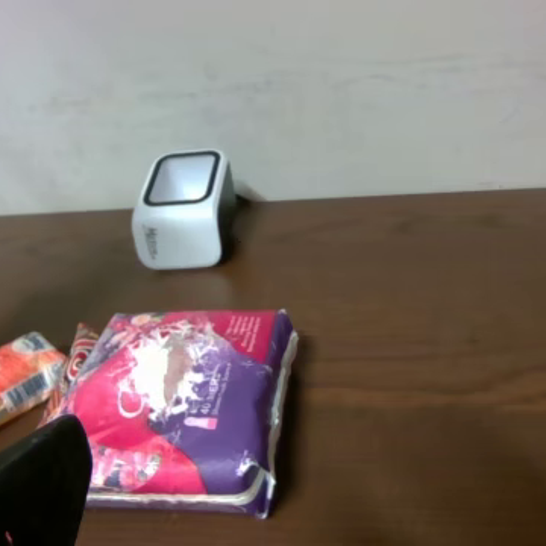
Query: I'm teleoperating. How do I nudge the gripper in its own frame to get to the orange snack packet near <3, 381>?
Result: left by 8.6 in, down by 5.2 in, forward by 7.7 in
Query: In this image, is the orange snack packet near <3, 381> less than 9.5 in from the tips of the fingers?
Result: no
